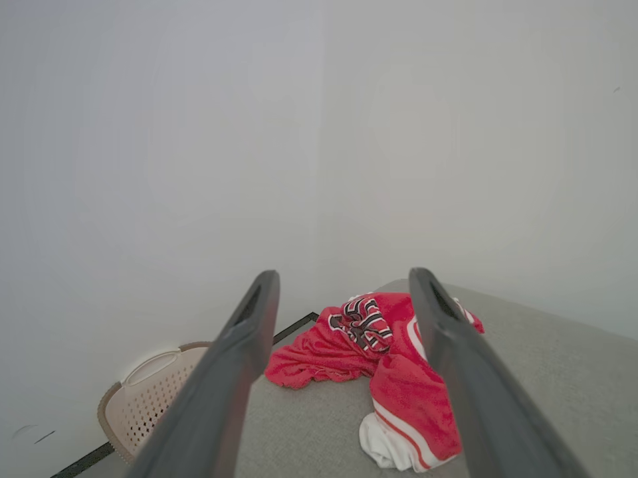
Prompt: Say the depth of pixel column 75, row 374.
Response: 55.4 cm

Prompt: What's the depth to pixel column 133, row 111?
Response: 51.4 cm

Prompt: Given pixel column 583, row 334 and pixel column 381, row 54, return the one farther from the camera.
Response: Pixel column 381, row 54

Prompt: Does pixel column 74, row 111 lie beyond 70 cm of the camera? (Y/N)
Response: N

